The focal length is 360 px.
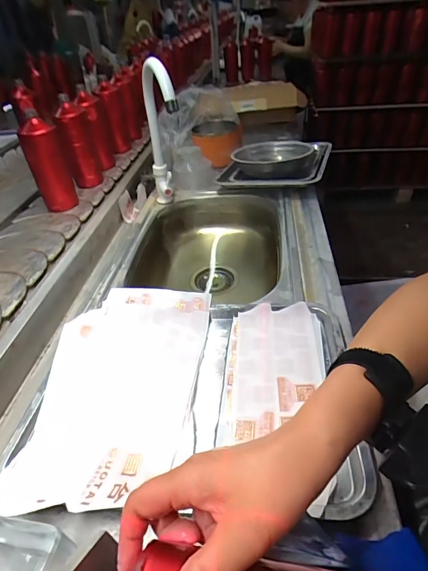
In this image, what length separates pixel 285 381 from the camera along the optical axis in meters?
0.450

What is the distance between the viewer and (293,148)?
1005mm

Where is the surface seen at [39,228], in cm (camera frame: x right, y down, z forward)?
(-38.7, -12.7, 80.2)

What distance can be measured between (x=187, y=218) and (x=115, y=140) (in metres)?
0.404

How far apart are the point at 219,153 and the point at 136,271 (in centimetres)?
52.6

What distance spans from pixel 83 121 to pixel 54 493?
2.868ft

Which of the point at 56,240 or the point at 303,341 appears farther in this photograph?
the point at 56,240

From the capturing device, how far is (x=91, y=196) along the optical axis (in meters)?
0.920

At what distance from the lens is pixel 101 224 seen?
31.57 inches

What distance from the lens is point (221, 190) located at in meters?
0.918

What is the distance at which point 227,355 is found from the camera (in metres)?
0.498

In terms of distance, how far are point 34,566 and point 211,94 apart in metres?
1.176

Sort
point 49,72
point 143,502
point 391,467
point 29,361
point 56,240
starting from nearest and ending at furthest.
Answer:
1. point 143,502
2. point 391,467
3. point 29,361
4. point 56,240
5. point 49,72

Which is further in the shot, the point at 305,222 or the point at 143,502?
the point at 305,222

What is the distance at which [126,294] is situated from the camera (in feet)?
1.891

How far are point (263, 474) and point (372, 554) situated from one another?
142 mm

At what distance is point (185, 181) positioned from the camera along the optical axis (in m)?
0.974

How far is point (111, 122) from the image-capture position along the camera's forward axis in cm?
109.4

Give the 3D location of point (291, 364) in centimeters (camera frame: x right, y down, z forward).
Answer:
(10.0, 10.2, 46.9)

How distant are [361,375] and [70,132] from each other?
0.894m

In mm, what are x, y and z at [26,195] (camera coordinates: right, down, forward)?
(-454, -219, 879)

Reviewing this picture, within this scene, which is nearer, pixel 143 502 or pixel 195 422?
pixel 143 502

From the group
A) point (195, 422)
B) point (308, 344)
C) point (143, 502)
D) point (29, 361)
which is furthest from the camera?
point (29, 361)
